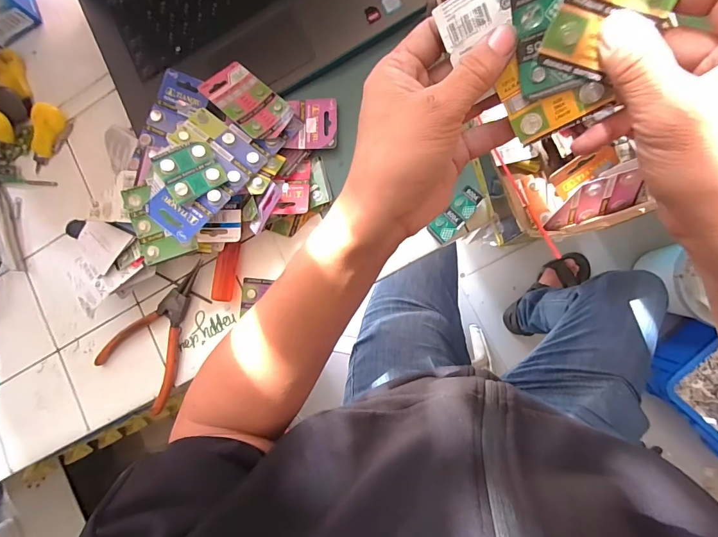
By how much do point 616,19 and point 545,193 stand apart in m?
0.173

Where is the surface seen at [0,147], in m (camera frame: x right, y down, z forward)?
(-0.424, -0.143, 0.446)

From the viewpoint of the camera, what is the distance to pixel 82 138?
1.437 ft

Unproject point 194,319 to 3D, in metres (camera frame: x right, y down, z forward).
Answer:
(-0.178, 0.055, 0.401)

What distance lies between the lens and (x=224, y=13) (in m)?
0.392

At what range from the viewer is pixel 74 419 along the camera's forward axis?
0.423 meters

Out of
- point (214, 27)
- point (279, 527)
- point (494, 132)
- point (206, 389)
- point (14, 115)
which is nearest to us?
point (279, 527)

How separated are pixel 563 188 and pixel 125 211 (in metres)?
0.395

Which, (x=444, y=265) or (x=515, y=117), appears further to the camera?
(x=444, y=265)

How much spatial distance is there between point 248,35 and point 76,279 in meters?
0.308

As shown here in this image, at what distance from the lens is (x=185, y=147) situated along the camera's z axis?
1.129 feet

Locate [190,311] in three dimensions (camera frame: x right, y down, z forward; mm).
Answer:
(-181, 46, 400)

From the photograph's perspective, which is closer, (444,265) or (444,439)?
(444,439)

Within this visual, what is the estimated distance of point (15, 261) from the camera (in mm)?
440

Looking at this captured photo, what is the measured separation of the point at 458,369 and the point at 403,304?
13.3 centimetres

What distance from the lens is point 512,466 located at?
23.6cm

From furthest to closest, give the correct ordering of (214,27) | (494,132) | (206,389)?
(214,27) → (206,389) → (494,132)

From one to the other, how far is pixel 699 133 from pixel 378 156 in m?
0.137

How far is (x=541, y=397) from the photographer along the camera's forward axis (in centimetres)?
50.2

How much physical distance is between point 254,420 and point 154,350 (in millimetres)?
207

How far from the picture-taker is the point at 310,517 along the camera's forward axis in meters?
0.212

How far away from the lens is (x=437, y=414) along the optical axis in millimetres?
271

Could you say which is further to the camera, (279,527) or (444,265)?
(444,265)
